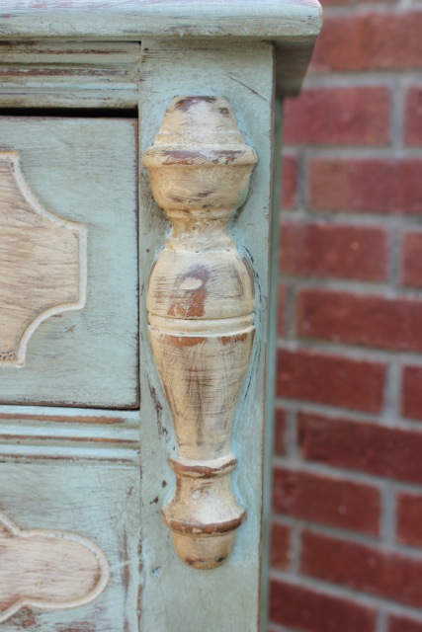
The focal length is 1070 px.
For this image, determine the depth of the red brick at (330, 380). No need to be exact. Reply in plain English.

Looking through the camera, the red brick at (330, 380) is about 139 cm away.

